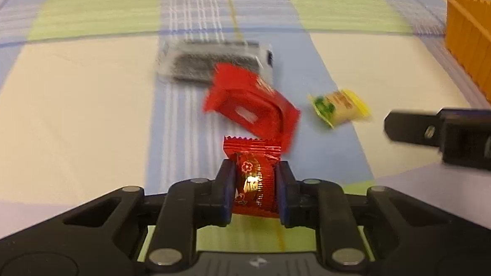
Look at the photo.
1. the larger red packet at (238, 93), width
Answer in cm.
3.3 cm.
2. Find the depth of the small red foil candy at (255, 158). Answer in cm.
15.5 cm.
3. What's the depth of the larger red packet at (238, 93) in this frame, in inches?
7.8 in.
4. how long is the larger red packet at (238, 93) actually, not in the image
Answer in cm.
6.4 cm.
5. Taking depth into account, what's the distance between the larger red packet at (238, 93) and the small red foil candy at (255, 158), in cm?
5.5 cm.
